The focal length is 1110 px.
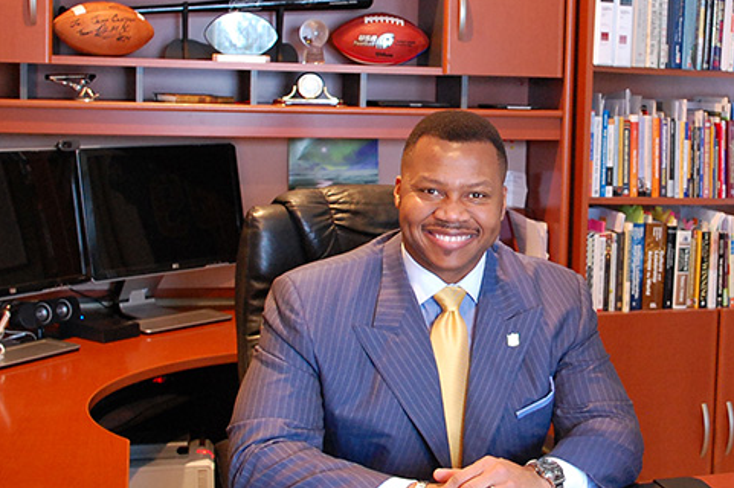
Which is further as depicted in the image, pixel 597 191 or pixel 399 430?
pixel 597 191

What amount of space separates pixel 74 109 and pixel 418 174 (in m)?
1.56

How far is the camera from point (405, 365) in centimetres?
192

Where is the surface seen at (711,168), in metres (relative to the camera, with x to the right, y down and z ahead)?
(1.11, -0.24, 3.46)

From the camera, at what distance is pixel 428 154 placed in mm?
1950

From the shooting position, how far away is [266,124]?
10.8ft

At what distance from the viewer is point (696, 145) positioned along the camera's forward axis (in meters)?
3.43

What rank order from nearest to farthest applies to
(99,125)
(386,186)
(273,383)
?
1. (273,383)
2. (386,186)
3. (99,125)

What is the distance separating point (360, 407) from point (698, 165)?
76.4 inches

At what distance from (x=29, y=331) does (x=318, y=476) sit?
1.59 m

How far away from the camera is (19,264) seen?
299cm

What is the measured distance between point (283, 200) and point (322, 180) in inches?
45.8

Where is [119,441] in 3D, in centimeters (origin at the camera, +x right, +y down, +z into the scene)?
(-47, 38, 223)

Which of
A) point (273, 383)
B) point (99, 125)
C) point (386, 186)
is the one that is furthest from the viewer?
point (99, 125)

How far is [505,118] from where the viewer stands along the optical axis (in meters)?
3.32

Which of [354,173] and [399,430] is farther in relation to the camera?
[354,173]

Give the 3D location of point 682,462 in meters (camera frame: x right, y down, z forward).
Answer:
(1.00, 0.70, 3.46)

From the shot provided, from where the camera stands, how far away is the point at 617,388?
6.65 feet

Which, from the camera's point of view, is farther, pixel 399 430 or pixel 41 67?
pixel 41 67

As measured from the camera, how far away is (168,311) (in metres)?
3.32

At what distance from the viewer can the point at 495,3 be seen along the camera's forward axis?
327 cm

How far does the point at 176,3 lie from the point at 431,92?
0.83m

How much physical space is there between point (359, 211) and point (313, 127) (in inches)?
37.1
